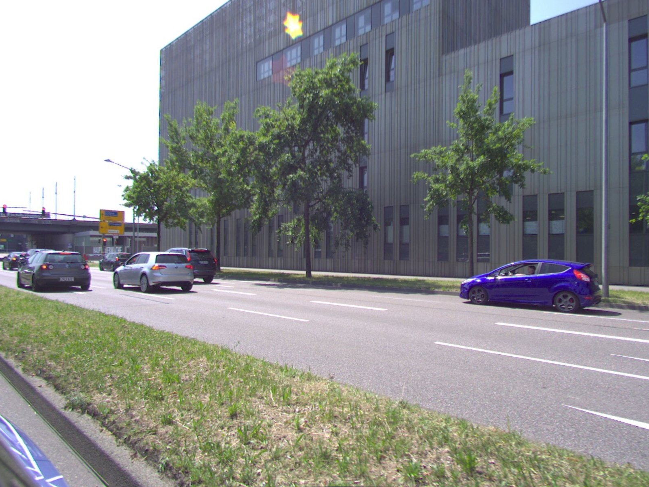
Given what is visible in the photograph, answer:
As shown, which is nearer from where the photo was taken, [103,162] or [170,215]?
[170,215]

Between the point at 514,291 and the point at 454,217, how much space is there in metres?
13.5

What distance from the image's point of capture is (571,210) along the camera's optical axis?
20.1 m

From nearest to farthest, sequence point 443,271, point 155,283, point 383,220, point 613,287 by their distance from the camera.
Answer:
point 613,287 → point 155,283 → point 443,271 → point 383,220

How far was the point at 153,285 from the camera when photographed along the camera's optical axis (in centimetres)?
1433

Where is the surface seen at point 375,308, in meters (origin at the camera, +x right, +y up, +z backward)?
(1.41, -1.75, -11.14)

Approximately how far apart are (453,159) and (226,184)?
53.3 ft

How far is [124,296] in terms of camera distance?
13624 millimetres

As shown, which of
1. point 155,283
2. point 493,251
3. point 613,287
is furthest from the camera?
point 493,251

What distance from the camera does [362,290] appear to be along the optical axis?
18.8 meters

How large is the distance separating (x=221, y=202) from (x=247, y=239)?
40.4 feet

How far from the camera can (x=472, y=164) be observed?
15.4 m

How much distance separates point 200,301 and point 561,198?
60.5 ft

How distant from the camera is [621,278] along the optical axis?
33.1 ft

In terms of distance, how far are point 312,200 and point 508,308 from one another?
44.3ft

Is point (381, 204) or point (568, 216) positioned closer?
point (568, 216)

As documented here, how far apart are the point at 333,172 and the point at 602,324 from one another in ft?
53.9

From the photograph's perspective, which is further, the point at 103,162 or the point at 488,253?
the point at 103,162

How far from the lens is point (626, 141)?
18.5m

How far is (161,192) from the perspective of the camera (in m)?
37.7

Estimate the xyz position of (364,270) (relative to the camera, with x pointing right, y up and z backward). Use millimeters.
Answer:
(2921, -1878, -29411)

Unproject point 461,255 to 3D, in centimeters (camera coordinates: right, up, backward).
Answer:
(834, -68, -2421)

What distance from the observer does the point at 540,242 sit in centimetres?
2111
